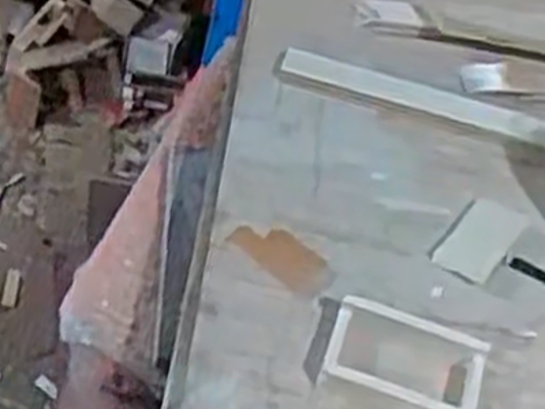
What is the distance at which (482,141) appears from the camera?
805 millimetres

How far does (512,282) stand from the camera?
71.7 centimetres

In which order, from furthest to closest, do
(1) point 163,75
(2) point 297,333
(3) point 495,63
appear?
(1) point 163,75 > (3) point 495,63 > (2) point 297,333

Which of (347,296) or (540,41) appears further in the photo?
(540,41)

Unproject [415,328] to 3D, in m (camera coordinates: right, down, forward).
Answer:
(0.087, 0.075, 0.662)

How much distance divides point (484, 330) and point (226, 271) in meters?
0.168

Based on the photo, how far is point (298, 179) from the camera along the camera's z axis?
753 mm

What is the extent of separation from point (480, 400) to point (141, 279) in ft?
0.893

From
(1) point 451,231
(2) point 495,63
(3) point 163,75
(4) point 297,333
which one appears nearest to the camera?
(4) point 297,333

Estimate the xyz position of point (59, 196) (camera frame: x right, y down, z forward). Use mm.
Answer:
(-340, -13, 1677)

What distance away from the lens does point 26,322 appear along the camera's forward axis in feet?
5.022

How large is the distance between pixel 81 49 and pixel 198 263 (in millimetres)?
1225

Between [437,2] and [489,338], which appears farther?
[437,2]

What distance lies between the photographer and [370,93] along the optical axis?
2.706 feet

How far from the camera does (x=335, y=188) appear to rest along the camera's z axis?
753 mm

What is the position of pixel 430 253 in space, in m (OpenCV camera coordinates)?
(0.104, 0.032, 0.715)

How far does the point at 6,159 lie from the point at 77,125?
0.490 ft

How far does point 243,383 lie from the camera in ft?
2.099

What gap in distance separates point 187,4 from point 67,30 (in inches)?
8.83

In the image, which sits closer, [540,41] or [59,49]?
[540,41]

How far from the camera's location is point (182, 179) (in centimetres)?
84.4

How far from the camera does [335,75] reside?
2.708 feet

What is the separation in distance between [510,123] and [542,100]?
4.1cm
